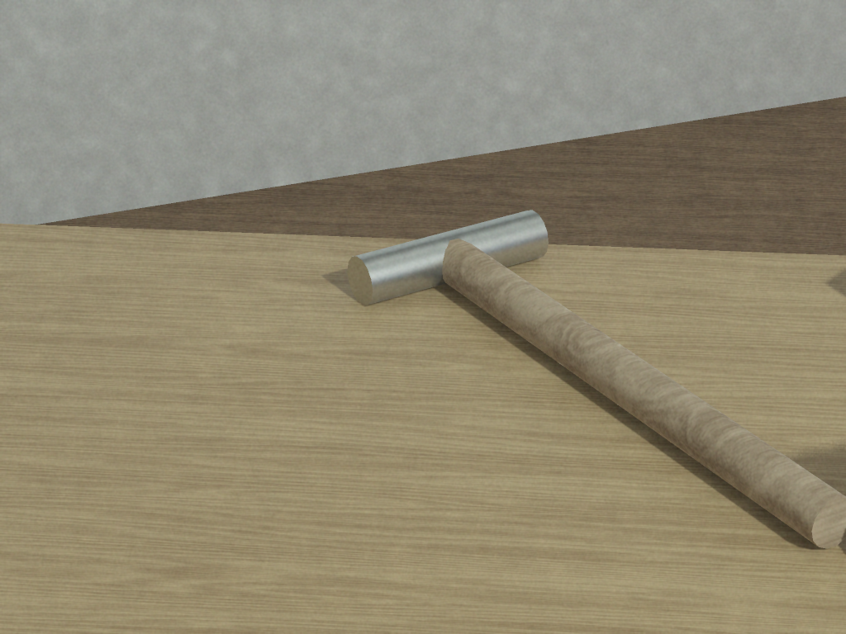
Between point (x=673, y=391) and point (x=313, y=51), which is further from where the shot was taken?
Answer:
Point (x=313, y=51) sits farther back.
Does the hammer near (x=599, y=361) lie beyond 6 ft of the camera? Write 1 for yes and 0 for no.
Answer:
0
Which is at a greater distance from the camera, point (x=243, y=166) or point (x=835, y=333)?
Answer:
It's point (x=243, y=166).
